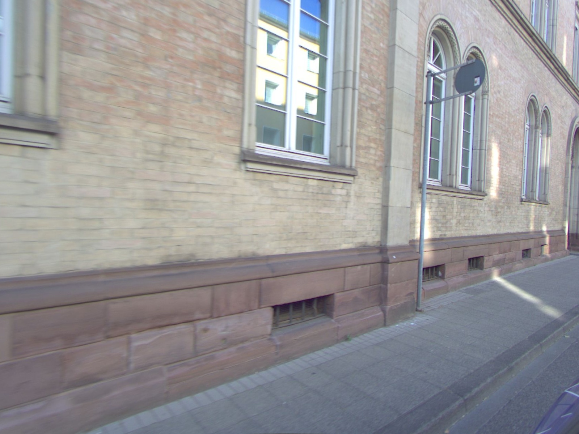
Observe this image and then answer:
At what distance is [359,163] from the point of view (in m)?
4.14

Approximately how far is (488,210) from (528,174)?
12.5ft

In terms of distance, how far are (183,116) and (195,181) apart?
472mm

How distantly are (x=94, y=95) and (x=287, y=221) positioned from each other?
1.86m

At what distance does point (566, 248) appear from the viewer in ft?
41.1

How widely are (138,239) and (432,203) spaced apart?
4.94 metres

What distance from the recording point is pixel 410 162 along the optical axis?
4.76m

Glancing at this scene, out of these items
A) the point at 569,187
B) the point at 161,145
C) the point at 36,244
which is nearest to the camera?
the point at 36,244

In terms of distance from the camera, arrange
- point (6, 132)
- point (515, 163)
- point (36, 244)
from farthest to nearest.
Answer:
point (515, 163), point (36, 244), point (6, 132)

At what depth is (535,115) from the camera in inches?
400

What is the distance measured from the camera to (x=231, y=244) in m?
3.02

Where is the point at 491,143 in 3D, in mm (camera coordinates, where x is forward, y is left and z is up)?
(7719, -4339, 1515)

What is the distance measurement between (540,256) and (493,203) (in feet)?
12.3

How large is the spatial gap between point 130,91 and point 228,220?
1170 millimetres

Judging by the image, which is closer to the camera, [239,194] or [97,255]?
[97,255]

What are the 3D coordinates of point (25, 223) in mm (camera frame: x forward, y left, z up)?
(2053, 1512, -37)

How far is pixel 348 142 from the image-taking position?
4017mm

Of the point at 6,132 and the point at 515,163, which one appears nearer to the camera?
the point at 6,132

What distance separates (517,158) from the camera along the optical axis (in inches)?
347

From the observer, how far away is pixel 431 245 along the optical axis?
5849 mm

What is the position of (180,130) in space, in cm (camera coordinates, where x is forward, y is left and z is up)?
(266, 81, 62)

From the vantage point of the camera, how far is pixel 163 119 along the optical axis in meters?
2.58

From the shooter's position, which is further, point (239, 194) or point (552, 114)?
point (552, 114)
